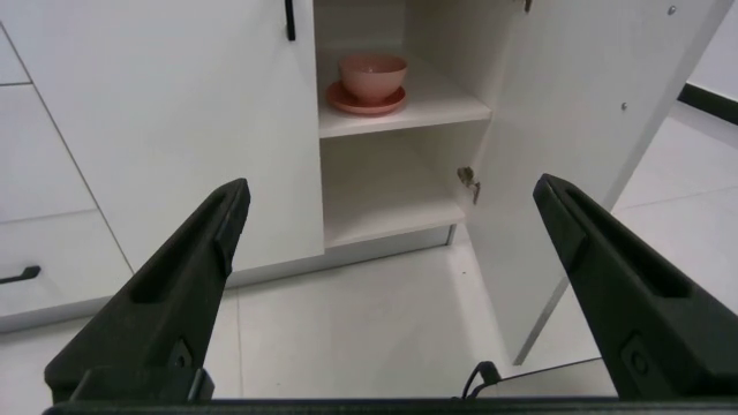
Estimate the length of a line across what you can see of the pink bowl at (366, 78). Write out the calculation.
Physical size ≈ 11.7 cm
Opposite edges: (341, 78), (403, 78)
Size in the image = 403 − 341 = 62 px
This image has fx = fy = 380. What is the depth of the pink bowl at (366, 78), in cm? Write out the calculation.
Distance from the camera = focal length × physical size ÷ size in the image = 380 × 11.7 ÷ 62 = 71.7 cm
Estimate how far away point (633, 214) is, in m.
1.186
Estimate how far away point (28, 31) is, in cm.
45.4
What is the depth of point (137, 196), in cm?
62.2
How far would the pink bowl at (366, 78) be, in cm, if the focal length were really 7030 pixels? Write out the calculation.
Distance from the camera = focal length × physical size ÷ size in the image = 7030 × 11.7 ÷ 62 = 1326.6 cm
